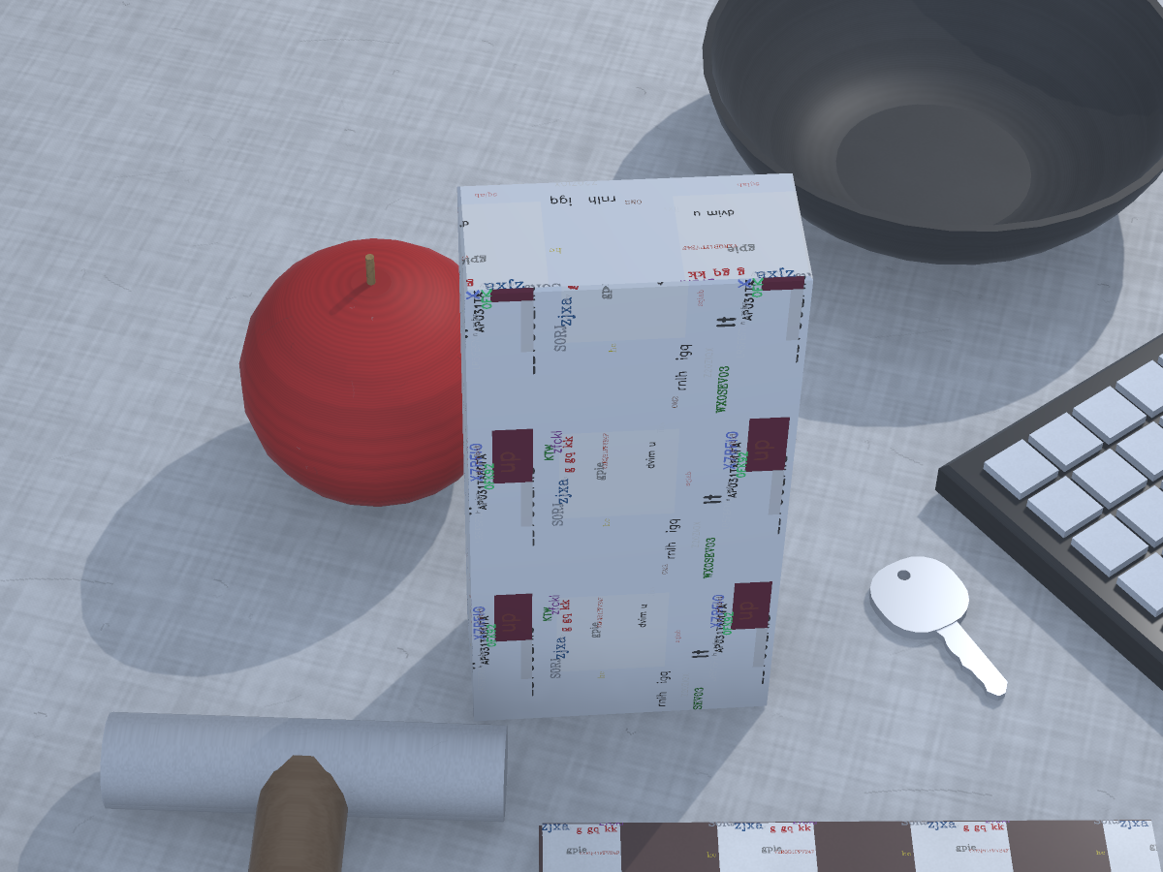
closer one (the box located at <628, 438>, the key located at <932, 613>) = The box.
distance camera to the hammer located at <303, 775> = 732 mm.
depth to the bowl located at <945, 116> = 955 mm.
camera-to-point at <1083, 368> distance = 877 mm.
